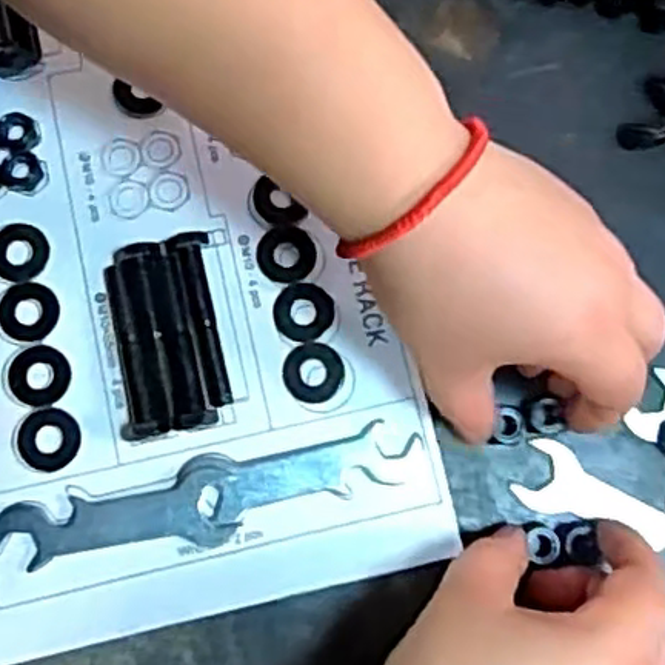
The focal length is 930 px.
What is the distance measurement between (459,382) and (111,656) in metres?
0.168

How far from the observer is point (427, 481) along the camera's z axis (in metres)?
0.376

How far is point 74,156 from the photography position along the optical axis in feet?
1.259

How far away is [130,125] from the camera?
0.388 meters

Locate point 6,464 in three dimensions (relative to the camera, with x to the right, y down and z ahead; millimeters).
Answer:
(-128, 51, 364)

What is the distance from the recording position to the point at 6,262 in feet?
1.225

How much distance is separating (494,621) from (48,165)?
24.6 cm

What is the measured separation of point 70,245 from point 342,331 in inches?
4.64

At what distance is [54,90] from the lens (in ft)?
1.271

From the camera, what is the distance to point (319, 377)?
0.380 meters

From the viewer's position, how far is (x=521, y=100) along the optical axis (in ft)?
1.343

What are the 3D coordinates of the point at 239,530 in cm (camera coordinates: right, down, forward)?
(-3.7, 7.5, 36.7)

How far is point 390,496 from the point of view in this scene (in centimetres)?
37.5

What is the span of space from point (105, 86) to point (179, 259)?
3.41 inches

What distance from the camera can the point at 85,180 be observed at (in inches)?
15.08

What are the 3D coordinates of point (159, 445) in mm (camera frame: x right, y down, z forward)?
(-69, 44, 371)

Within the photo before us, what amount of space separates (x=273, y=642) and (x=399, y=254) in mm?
164

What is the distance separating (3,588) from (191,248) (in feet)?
0.484
